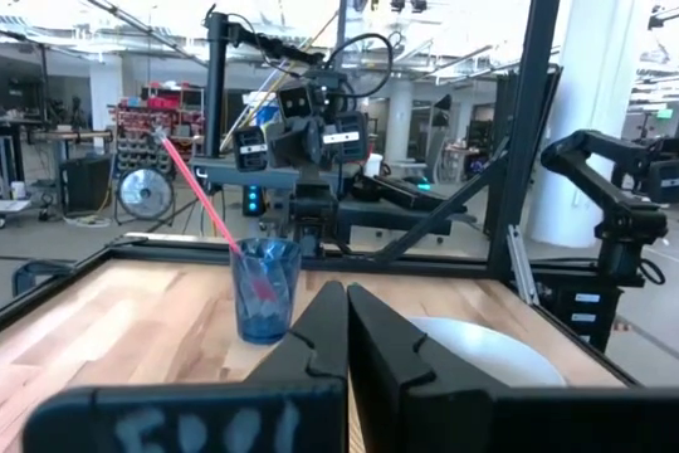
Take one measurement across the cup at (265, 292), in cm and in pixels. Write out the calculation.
Physical size ≈ 11.6 cm
Edges: (265, 238), (265, 344)
Size in the image = 344 - 238 = 106 px
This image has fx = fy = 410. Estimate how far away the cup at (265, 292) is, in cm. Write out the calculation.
Distance = focal length · physical size / size in the image = 410 · 11.6 / 106 = 44.9 cm
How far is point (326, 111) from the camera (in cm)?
52.8
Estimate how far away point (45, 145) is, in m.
3.774
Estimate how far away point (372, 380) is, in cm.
7.7
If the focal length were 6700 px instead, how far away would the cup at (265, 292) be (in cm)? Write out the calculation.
Distance = focal length · physical size / size in the image = 6700 · 11.6 / 106 = 733.2 cm
